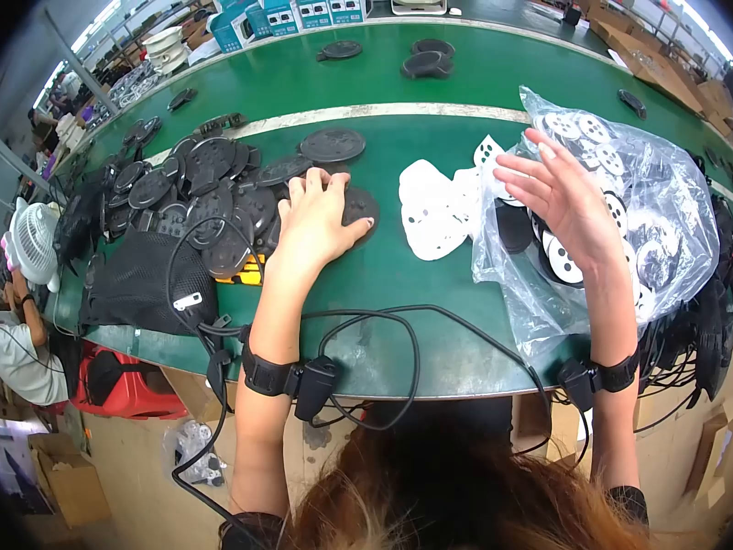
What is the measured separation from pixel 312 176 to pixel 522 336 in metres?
0.287

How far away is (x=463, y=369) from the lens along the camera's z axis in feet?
0.906

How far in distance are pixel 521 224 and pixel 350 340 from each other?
25.0cm

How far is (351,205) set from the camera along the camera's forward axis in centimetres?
34.0

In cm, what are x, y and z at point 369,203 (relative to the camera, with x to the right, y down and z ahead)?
(0.4, -8.9, 34.2)

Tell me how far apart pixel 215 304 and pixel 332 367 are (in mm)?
187

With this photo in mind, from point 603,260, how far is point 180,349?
1.641 feet

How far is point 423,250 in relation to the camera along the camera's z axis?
311mm

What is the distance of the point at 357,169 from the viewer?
36.4 centimetres

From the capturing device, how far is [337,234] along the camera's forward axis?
26.1 cm

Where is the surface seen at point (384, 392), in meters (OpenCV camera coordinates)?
(0.018, 0.124, 0.279)

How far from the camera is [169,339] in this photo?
33.1 centimetres

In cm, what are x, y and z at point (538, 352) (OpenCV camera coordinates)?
(19.1, 8.7, 26.4)

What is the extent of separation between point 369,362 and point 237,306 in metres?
0.181

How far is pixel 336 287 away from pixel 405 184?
152 millimetres

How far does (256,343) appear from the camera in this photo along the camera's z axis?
243 mm

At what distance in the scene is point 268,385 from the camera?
0.238 meters

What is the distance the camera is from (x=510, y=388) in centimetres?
26.2
